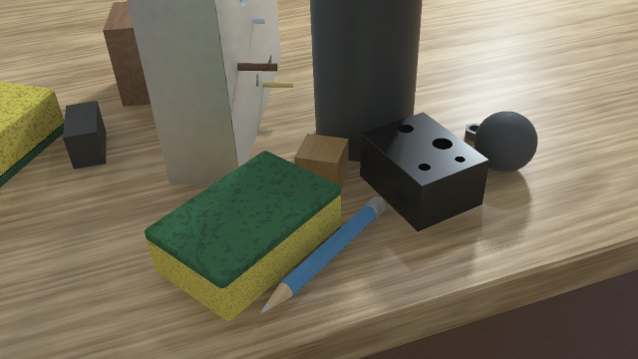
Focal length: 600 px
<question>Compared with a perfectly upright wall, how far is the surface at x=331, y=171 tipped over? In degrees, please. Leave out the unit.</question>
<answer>0</answer>
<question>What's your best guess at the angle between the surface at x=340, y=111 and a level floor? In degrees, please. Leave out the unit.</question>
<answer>90</answer>
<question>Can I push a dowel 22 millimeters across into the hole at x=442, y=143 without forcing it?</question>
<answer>No</answer>
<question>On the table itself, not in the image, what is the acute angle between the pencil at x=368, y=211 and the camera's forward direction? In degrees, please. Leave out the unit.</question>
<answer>40</answer>
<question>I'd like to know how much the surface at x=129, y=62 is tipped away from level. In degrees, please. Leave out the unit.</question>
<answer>90</answer>
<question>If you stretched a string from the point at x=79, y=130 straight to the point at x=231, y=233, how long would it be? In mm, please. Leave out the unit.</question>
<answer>163</answer>
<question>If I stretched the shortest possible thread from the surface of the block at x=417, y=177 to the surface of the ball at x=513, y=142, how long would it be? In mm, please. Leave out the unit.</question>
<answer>17</answer>
